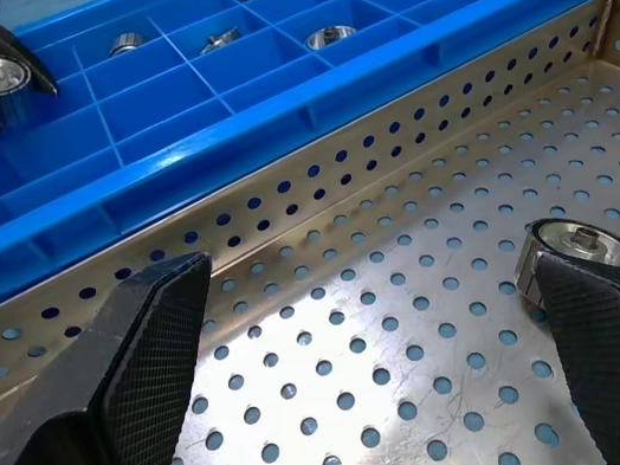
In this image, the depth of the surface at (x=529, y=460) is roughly 0.13 metres.
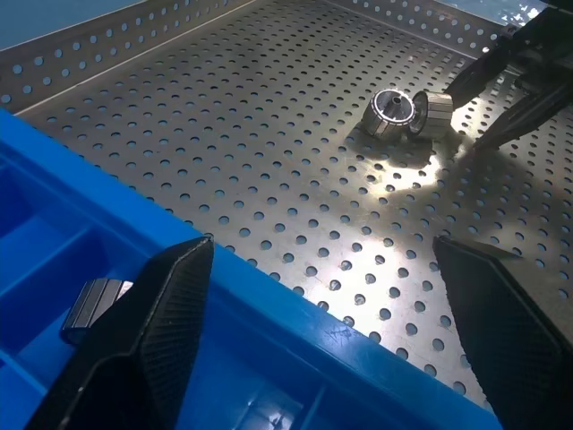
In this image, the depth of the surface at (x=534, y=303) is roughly 0.06 metres.
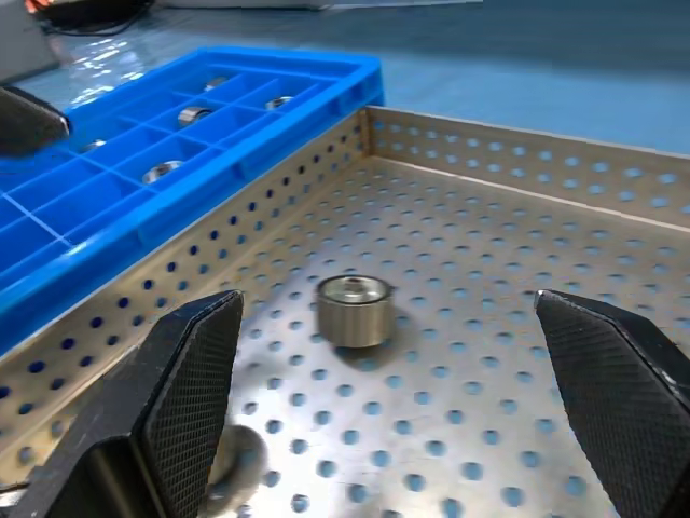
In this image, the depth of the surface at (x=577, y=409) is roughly 0.08 metres.
